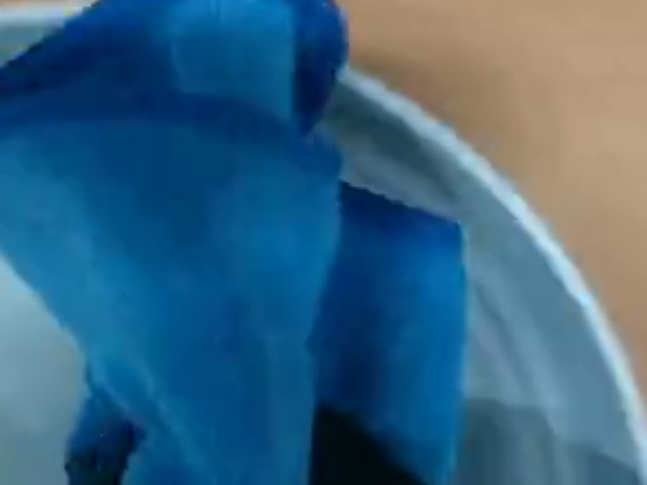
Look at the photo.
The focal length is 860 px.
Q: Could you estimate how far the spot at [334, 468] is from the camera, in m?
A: 0.121 metres
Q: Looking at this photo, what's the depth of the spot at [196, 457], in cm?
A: 11.0 centimetres
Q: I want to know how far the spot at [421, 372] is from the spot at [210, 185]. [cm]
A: 5.4 centimetres
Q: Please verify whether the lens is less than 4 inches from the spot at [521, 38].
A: no
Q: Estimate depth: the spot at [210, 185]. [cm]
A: 11.2 centimetres
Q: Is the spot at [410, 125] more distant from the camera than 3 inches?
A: yes
